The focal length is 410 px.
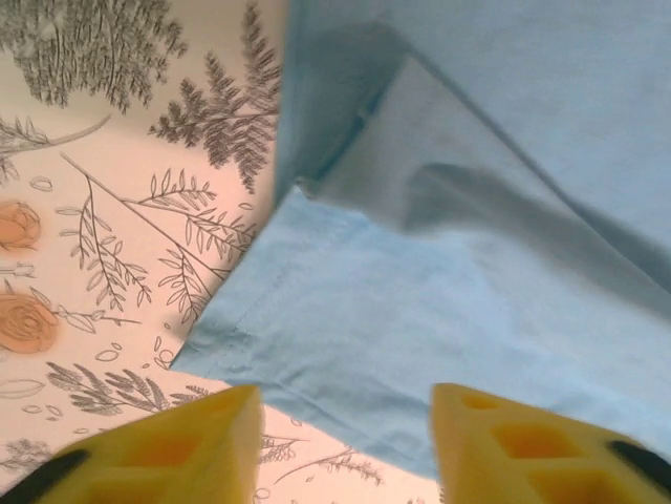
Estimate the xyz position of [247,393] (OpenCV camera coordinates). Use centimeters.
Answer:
(-1.9, 3.0, 8.7)

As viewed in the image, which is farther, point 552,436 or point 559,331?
point 559,331

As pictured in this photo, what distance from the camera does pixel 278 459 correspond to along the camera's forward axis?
0.617 ft

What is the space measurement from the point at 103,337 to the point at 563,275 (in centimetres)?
19.1

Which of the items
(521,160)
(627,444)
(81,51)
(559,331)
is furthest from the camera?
(559,331)

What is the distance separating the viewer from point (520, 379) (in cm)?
18.4

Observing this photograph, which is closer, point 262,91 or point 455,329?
point 262,91

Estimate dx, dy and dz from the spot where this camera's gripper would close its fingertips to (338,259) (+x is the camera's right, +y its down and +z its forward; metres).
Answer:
(-0.002, -0.032, 0.066)

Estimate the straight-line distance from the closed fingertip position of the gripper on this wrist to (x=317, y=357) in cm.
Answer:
8.1

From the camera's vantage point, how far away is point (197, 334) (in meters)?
0.165

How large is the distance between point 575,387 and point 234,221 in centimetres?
17.0

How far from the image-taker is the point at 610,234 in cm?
16.6

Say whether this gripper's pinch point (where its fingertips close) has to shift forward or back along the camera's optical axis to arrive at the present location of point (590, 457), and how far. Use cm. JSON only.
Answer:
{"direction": "back", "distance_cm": 3.4}

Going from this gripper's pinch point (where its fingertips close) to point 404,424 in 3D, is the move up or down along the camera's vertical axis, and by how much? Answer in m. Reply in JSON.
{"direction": "down", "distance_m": 0.045}

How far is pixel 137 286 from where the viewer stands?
0.517 ft

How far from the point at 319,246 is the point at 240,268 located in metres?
0.031

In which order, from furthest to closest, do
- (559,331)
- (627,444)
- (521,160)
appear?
(559,331)
(521,160)
(627,444)

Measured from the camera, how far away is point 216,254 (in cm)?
15.6

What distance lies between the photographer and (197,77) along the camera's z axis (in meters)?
0.136

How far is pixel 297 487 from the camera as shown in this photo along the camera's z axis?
0.638 feet

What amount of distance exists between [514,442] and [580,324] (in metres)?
0.132

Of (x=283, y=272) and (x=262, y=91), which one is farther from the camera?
(x=283, y=272)

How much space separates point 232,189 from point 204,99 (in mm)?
32

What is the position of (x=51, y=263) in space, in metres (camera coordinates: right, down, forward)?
(-0.108, 0.004, 0.152)

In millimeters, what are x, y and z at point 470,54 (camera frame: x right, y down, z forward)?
(45, -69, 140)

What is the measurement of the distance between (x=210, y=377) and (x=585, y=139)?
0.580 ft

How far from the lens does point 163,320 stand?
6.41 inches
